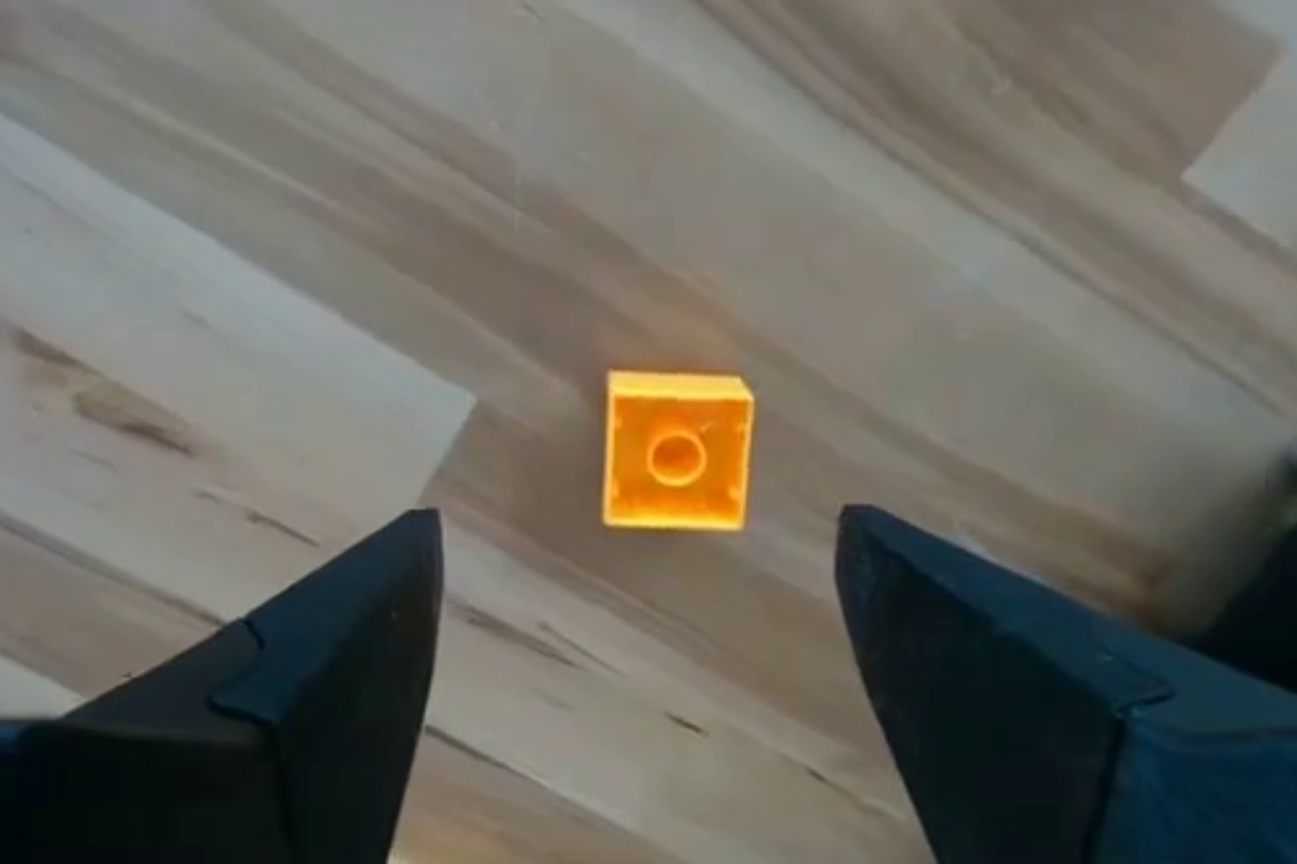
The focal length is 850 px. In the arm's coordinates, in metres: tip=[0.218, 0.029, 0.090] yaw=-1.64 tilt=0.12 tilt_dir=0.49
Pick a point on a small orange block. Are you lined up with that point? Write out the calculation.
Small orange block: pixel (678, 450)
Spot straight below the gripper: (637, 388)
Offset right in the image: about 0.010 m
Offset up in the image: about -0.014 m
Image right, in the arm's axes = (cos(yaw), sin(yaw)) = (cos(-1.64), sin(-1.64)) = (-0.069, -0.998)
Image up, in the arm's axes = (-sin(yaw), cos(yaw)) = (0.998, -0.069)
Move = offset right * image right + offset up * image up = 0.010 * (-0.069, -0.998) + (-0.014) * (0.998, -0.069) = (-0.015, -0.009) m
Target = tip + move = (0.218, 0.029) + (-0.015, -0.009) = (0.203, 0.020) m
Length of the move = sqrt((-0.015)^2 + (-0.009)^2) = 0.017 m
Lined up (within 0.02 m)? 0.017 < 0.02, so yes
